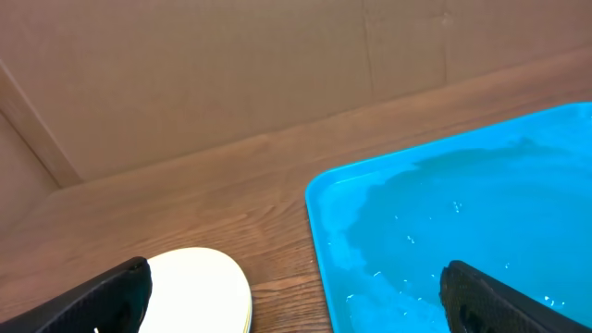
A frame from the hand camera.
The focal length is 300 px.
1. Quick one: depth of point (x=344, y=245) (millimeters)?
312 mm.
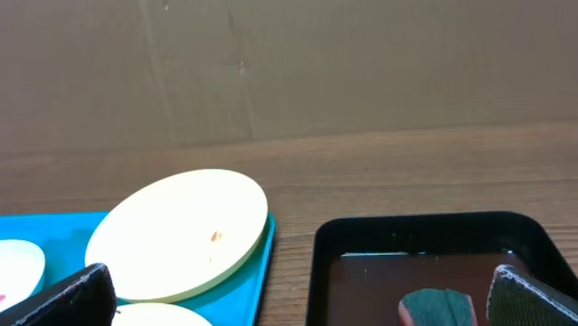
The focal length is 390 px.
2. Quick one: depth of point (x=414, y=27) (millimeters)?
546 mm.
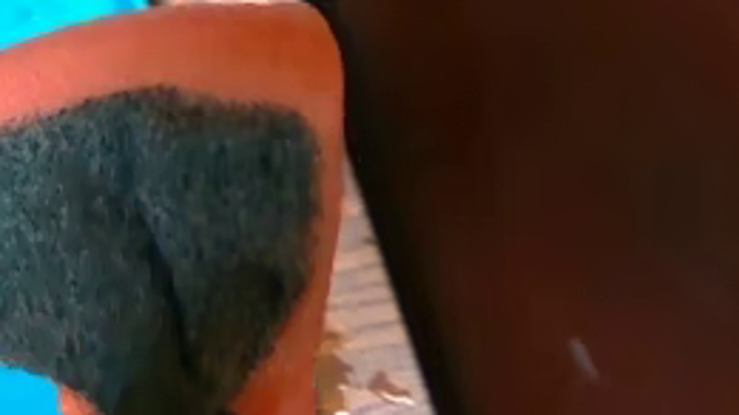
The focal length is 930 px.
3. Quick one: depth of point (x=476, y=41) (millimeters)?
299 mm.
